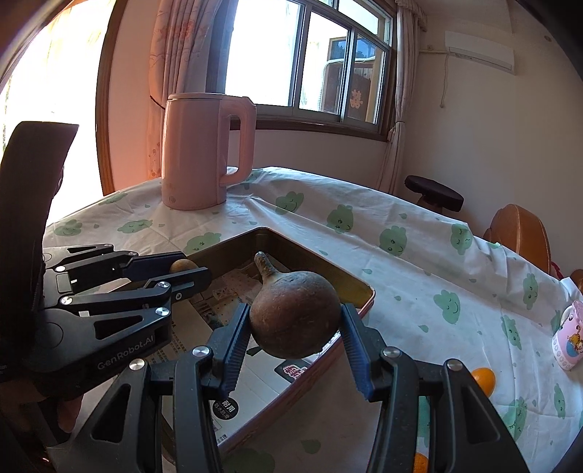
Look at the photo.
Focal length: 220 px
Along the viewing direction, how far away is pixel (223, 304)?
The depth is 8.3 in.

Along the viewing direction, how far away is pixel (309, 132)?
The depth is 53.1 in.

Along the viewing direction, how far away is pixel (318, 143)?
The depth is 57.0 in.

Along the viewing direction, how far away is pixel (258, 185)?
The depth is 16.6 in.

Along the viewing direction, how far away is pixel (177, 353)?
The depth is 6.1 in.

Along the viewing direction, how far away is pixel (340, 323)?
The depth is 4.1 in.

